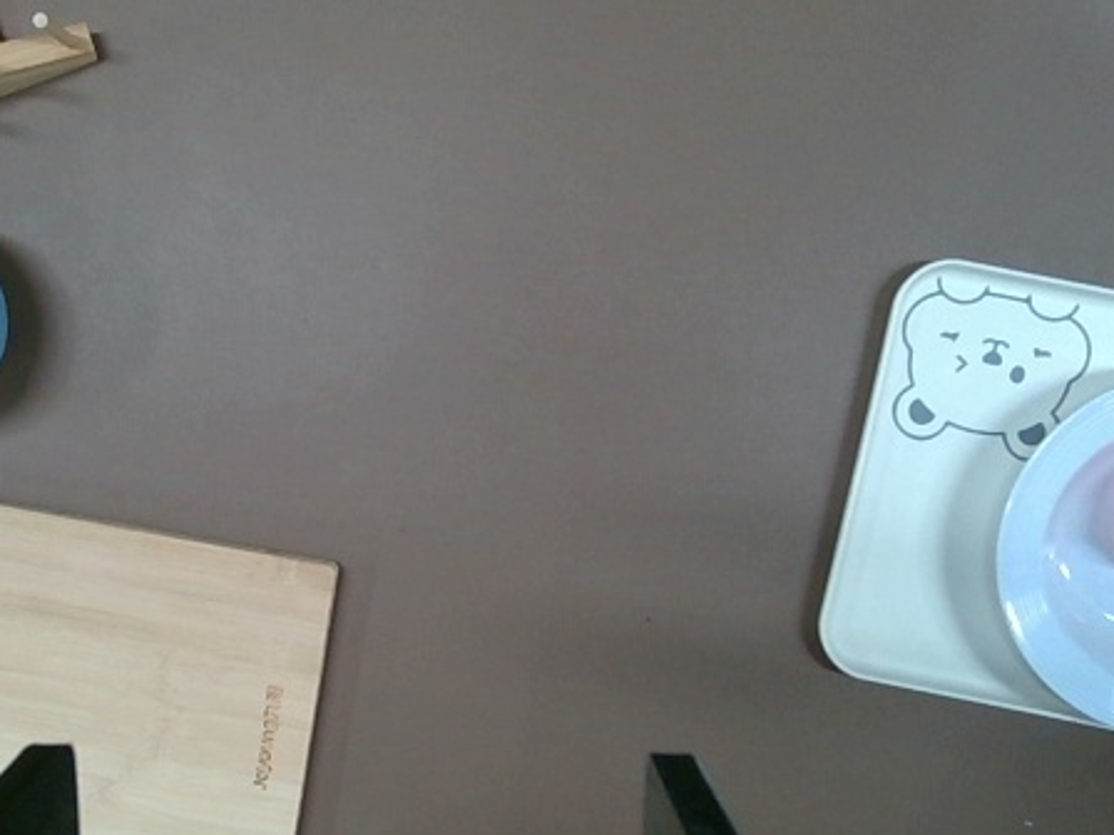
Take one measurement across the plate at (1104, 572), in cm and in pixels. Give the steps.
Real size ≈ 20.4 cm
Edge pixels: (1104, 396), (1104, 721)
Apparent size = 721 − 396 = 325 px
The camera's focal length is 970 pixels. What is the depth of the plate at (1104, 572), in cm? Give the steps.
Depth = focal length × real size ÷ apparent size = 970 × 20.4 ÷ 325 = 60.9 cm
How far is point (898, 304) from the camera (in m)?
0.593
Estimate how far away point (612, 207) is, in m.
0.603
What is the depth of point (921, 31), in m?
0.586
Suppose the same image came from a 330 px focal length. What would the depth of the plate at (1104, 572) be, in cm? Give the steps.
Depth = focal length × real size ÷ apparent size = 330 × 20.4 ÷ 325 = 20.7 cm
